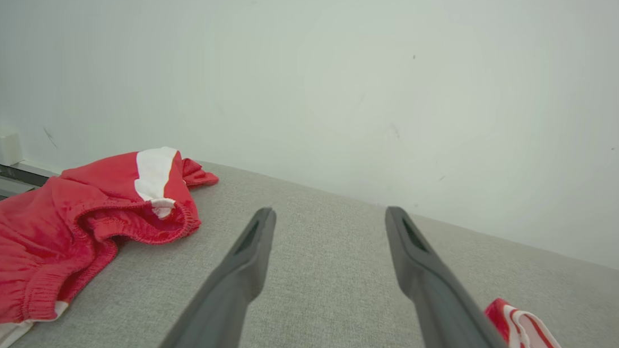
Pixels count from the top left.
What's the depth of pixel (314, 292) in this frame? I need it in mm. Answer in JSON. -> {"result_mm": 246}
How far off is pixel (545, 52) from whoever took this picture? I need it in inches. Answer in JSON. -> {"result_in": 22.3}
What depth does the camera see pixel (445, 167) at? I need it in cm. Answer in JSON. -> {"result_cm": 68.9}
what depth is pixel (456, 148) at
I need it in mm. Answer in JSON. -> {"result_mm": 668}
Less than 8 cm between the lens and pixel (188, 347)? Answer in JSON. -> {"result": true}
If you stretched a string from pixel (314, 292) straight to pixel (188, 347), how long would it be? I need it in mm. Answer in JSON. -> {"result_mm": 203}
